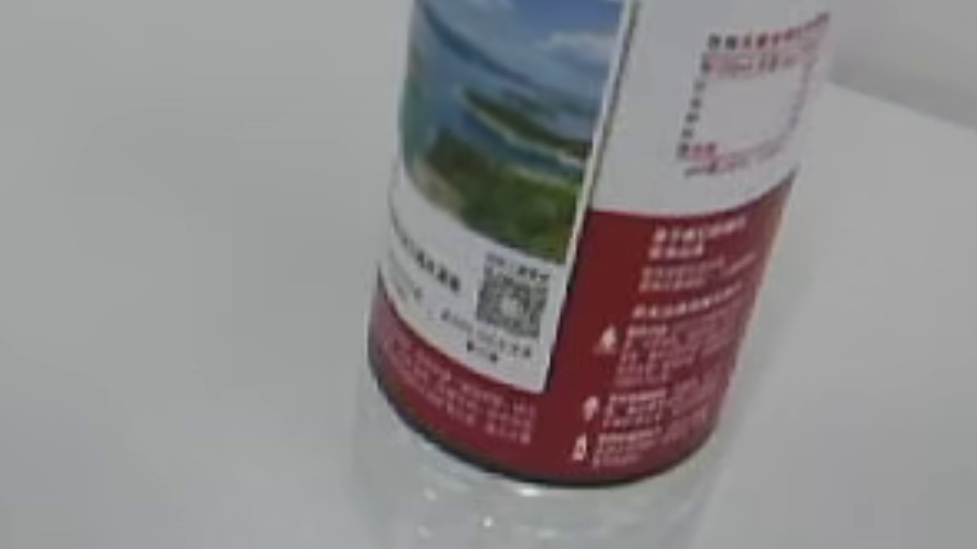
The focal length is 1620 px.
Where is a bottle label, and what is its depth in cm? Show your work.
Pixel: (601, 127)
Edges: (400, 160), (777, 233)
Size in the image = √((777 − 400)² + (233 − 160)²) = 384 px
Real size ≈ 5.7 cm
Depth = focal length × real size ÷ size in the image = 1620 × 5.7 ÷ 384 = 24.0 cm
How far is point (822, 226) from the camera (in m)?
0.39
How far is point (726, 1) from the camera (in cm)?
20.9
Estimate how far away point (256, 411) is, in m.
0.32
